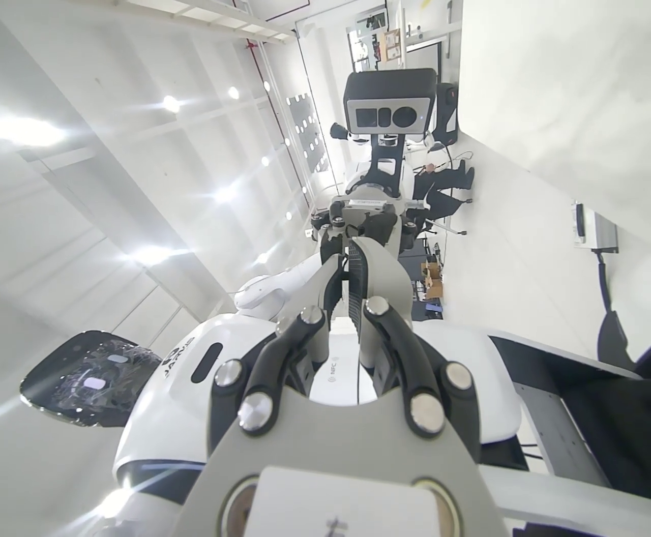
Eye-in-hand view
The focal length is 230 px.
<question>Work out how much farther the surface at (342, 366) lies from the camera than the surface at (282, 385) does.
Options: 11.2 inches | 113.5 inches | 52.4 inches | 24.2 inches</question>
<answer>11.2 inches</answer>
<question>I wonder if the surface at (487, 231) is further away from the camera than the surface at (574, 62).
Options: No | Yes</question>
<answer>Yes</answer>
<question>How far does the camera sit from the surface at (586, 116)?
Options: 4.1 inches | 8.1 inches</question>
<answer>8.1 inches</answer>
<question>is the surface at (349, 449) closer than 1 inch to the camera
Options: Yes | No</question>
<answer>No</answer>
